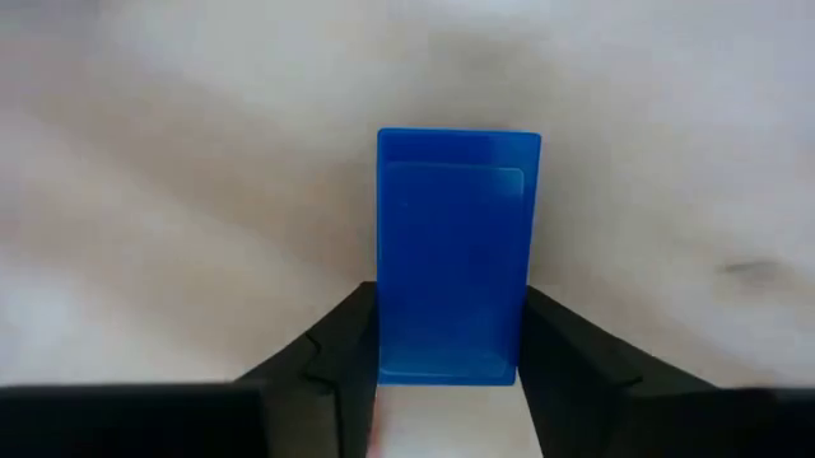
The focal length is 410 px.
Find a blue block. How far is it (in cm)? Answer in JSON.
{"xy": [456, 176], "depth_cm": 8.8}
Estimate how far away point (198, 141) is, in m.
0.115
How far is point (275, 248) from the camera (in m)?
0.123
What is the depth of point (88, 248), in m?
0.133
